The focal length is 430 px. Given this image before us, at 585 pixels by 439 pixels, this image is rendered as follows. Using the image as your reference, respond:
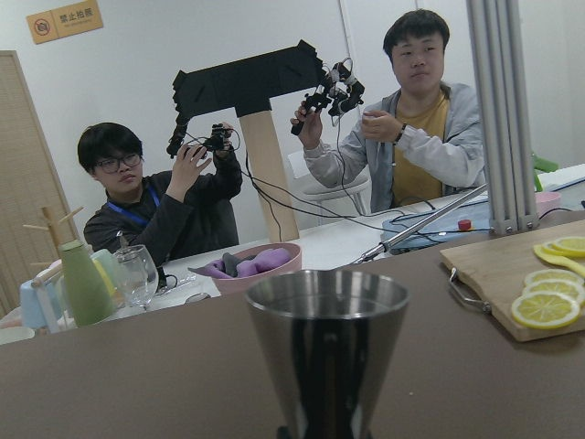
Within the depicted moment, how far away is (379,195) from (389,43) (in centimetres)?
52.0

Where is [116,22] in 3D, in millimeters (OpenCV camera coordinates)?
(-967, -1094, 2325)

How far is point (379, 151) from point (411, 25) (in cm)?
42.1

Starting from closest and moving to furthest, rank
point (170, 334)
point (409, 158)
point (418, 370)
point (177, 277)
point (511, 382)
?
1. point (511, 382)
2. point (418, 370)
3. point (170, 334)
4. point (177, 277)
5. point (409, 158)

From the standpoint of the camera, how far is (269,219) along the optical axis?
1292 millimetres

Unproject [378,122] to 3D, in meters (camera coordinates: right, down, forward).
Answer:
(0.245, -0.285, 1.212)

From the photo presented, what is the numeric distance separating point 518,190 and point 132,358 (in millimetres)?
612

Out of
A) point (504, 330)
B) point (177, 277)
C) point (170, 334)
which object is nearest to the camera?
point (504, 330)

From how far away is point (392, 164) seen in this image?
4.948 ft

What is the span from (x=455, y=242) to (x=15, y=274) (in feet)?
6.28

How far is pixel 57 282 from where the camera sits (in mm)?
881

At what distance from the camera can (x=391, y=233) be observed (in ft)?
3.47

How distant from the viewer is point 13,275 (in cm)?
186.2

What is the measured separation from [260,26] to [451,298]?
7.258ft

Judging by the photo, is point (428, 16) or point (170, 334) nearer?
point (170, 334)

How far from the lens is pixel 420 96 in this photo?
1.37 m

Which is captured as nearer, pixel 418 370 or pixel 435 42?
pixel 418 370

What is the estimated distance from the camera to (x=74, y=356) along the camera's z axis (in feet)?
2.02

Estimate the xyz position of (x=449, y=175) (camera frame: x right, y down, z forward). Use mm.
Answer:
(467, -140, 1272)

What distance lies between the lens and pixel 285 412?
0.444ft

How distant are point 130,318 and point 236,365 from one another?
0.967ft

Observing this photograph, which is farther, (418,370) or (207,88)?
(207,88)

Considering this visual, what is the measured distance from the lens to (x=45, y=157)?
2.00 m
